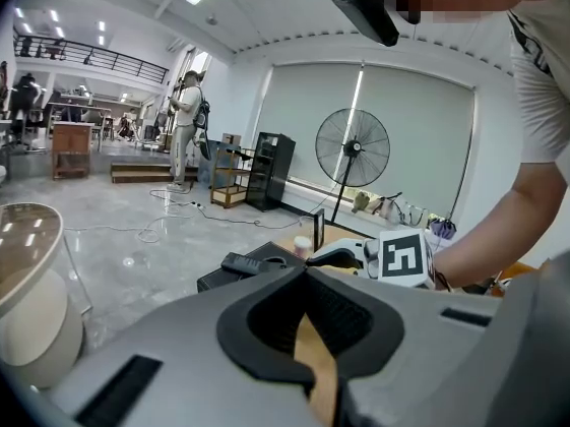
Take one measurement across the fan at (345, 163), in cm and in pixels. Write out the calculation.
Actual size: about 69.8 cm
Endpoints: (322, 169), (388, 154)
Size in the image = sqrt((388 - 322)^2 + (169 - 154)^2) = 68 px
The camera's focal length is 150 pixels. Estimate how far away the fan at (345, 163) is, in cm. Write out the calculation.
Depth = focal length * actual size / size in the image = 150 * 69.8 / 68 = 154.0 cm
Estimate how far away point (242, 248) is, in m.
1.174
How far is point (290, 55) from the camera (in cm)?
225.9
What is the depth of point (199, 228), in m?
1.237
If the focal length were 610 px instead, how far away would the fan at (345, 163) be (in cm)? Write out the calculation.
Depth = focal length * actual size / size in the image = 610 * 69.8 / 68 = 626.1 cm
